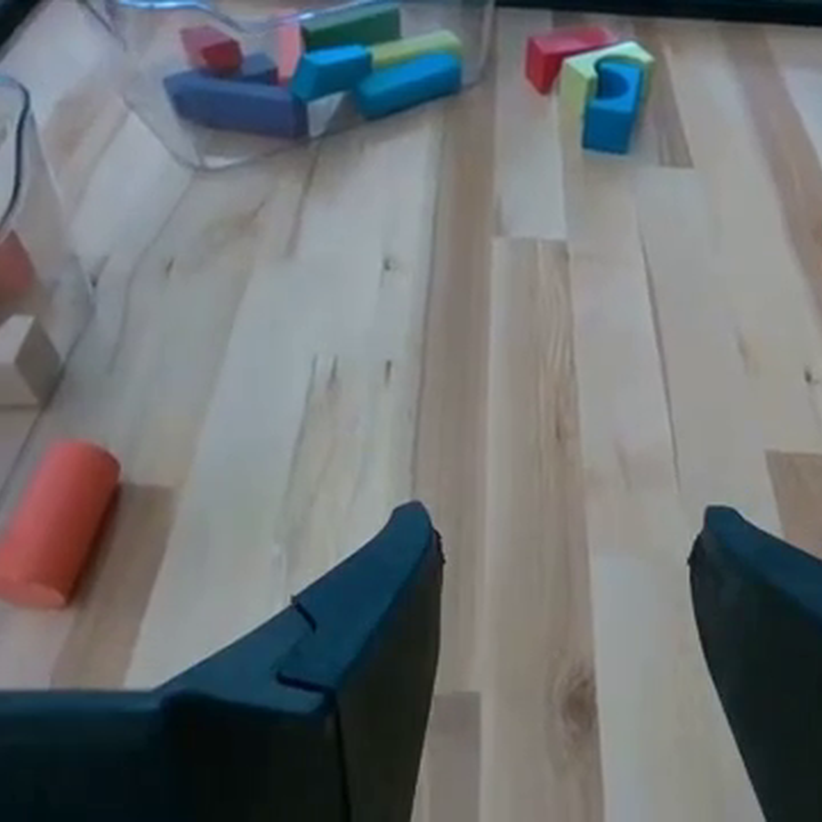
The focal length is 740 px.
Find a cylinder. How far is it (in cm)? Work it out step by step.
Location: (44, 546)
Opposite edges: (18, 603), (92, 444)
Span in the image = √((92 - 18)² + (603 - 444)²) = 175 px
True span ≈ 6.5 cm
Depth = focal length · true span / span in the image = 740 · 6.5 / 175 = 27.5 cm
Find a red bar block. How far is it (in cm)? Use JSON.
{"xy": [558, 44], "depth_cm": 51.7}
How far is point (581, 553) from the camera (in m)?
0.312
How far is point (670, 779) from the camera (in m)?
0.260
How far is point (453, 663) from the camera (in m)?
0.281
